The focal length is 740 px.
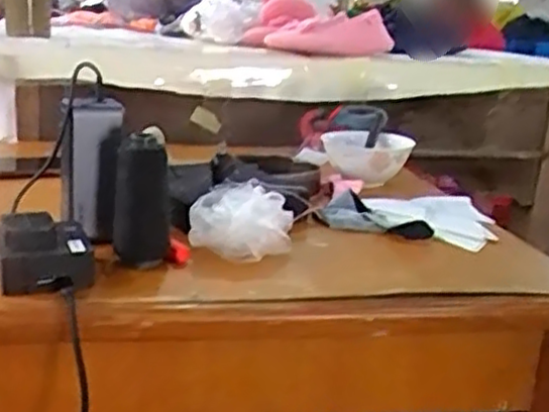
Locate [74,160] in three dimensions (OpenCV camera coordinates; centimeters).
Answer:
(-18.3, -4.2, 67.4)

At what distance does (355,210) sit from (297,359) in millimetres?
237

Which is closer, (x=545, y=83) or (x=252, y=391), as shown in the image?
(x=252, y=391)

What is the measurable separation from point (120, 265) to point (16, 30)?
0.674 meters

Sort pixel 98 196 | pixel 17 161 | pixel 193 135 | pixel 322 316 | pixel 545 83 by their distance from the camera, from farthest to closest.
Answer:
pixel 545 83 → pixel 193 135 → pixel 17 161 → pixel 98 196 → pixel 322 316

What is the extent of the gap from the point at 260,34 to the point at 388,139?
447mm

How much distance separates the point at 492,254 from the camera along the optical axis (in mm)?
757

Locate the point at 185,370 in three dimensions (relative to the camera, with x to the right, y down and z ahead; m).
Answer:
(-0.073, 0.134, 0.604)

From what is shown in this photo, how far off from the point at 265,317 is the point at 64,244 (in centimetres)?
17.2

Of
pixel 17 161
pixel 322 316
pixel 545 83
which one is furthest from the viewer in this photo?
pixel 545 83

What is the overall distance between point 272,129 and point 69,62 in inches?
13.96

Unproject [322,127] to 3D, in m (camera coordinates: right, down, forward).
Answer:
(0.076, -0.124, 1.177)

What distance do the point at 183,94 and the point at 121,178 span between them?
600mm

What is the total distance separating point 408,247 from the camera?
74.7 centimetres

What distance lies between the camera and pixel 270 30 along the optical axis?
1.330m

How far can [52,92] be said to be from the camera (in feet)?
3.627

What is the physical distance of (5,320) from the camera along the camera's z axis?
0.543 meters

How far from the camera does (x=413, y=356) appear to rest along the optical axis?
61.6 cm

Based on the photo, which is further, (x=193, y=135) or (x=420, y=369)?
(x=193, y=135)

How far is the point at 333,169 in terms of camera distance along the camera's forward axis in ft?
3.269

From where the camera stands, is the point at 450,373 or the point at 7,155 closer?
the point at 450,373

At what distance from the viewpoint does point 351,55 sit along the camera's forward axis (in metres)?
1.316

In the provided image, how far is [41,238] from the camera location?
58.2 cm
